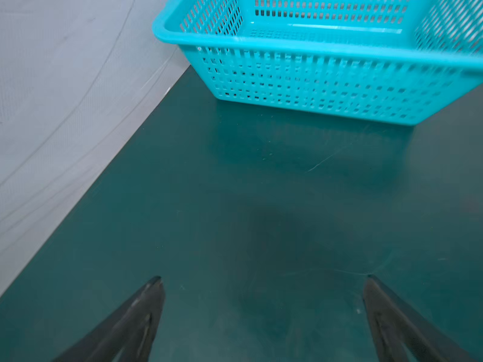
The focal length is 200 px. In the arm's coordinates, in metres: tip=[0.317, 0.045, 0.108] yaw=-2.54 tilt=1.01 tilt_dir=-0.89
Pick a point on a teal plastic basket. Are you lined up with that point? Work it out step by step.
Teal plastic basket: at (321, 56)
Where the gripper would land, going straight down: (275, 298)
Gap right in the picture ≈ 0.056 m
Gap up in the picture ≈ 0.177 m
Picture right, in the arm's axes = (cos(yaw), sin(yaw)) = (cos(-2.54), sin(-2.54)) = (-0.824, -0.566)
Picture up, in the arm's axes = (-sin(yaw), cos(yaw)) = (0.566, -0.824)
Move = gap right × picture right + gap up × picture up = 0.056 × (-0.824, -0.566) + 0.177 × (0.566, -0.824) = (0.054, -0.178) m
New position = tip + move = (0.317, 0.045) + (0.054, -0.178) = (0.371, -0.133) m
Distance to move = √(0.054² + (-0.178)²) = 0.186 m
Lined up (within 0.02 m)? 0.186 ≥ 0.02, so no
